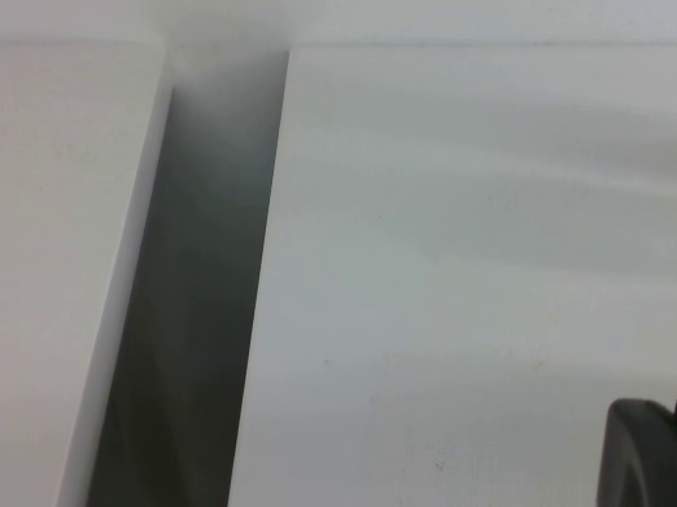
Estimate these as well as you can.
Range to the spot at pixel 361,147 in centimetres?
I'd say 47.0 centimeters.
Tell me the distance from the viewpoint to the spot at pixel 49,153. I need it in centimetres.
Depth: 46.4 centimeters.
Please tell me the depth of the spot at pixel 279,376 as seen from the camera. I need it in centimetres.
Roughly 33.1 centimeters.
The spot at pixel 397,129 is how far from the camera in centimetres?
Close to 48.6 centimeters.
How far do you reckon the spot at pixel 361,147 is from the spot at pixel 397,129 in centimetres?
Roughly 3.1 centimeters.
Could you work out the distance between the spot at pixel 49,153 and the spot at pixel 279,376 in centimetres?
Looks like 22.4 centimeters.
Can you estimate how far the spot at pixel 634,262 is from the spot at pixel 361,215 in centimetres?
Straight line: 14.0 centimeters.
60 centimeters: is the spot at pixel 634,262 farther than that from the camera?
no
